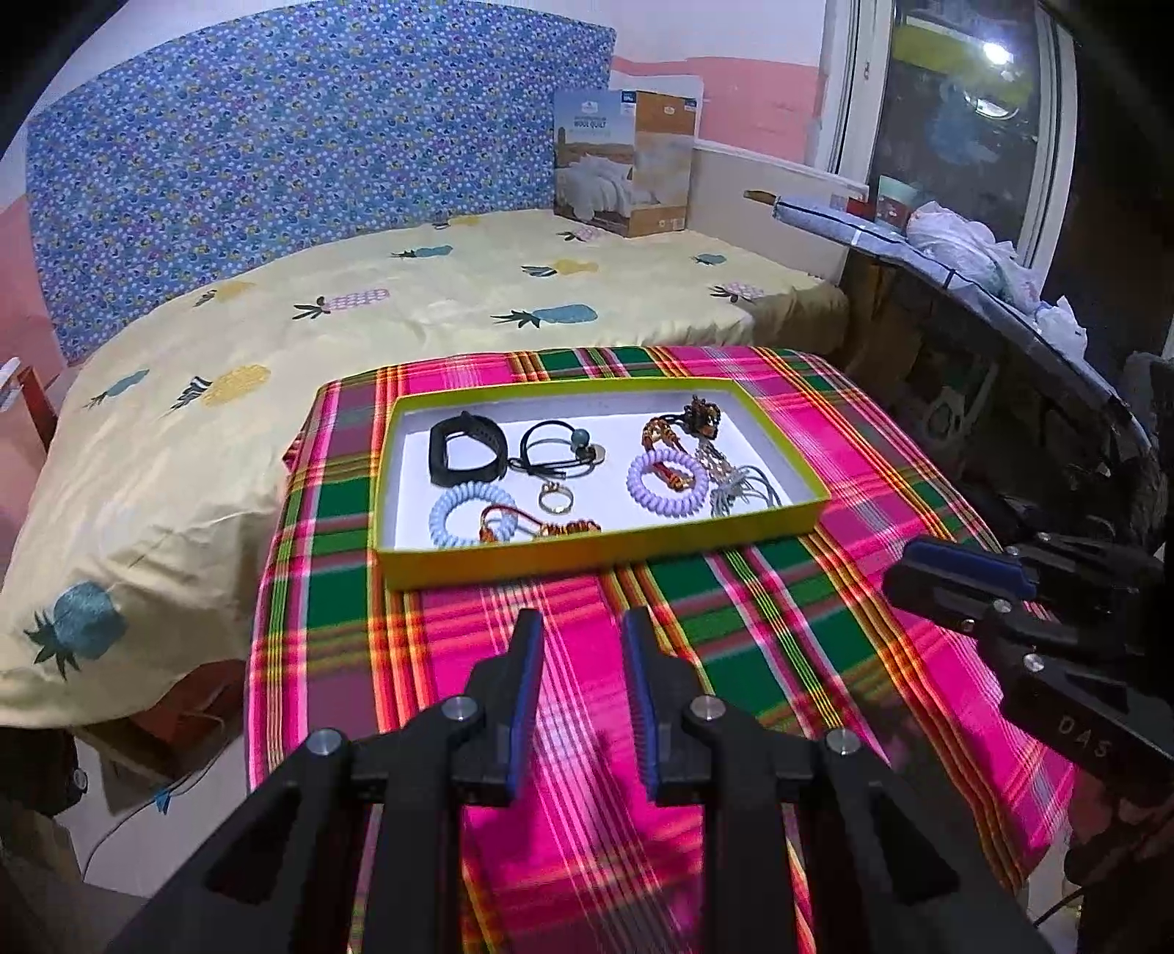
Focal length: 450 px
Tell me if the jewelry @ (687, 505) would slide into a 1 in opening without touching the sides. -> No
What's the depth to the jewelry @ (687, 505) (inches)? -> 11.4 in
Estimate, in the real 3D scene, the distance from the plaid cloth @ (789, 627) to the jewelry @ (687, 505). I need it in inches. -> 4.1 in
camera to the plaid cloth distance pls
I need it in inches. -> 9.2 in
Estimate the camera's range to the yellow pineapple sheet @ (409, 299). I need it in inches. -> 29.3 in
